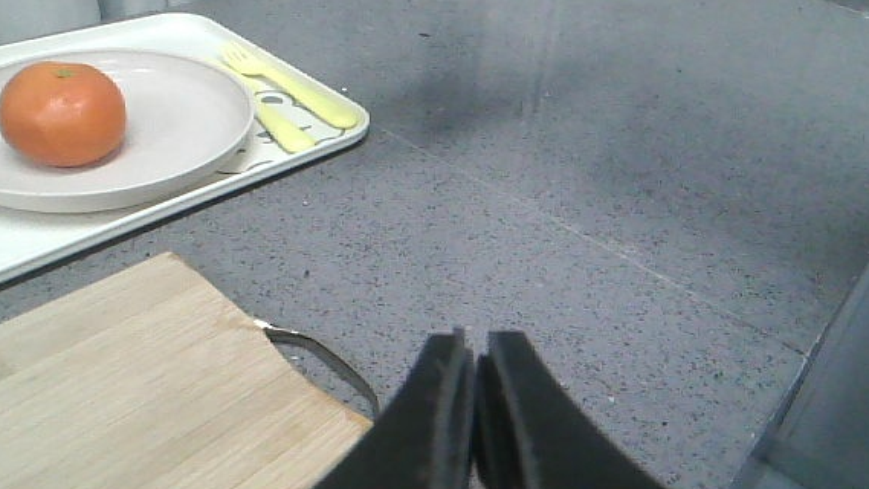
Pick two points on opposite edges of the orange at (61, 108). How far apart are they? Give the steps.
True size ≈ 6.3 cm
Edges: (61, 63), (61, 165)
Apparent size = 165 − 63 = 102 px
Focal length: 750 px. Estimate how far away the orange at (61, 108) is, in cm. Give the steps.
Depth = focal length × true size / apparent size = 750 × 6.3 / 102 = 46.3 cm
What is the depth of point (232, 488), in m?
0.30
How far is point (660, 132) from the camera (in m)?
0.63
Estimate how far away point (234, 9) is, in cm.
74.7
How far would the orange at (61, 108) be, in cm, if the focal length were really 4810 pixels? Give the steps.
Depth = focal length × true size / apparent size = 4810 × 6.3 / 102 = 297.1 cm
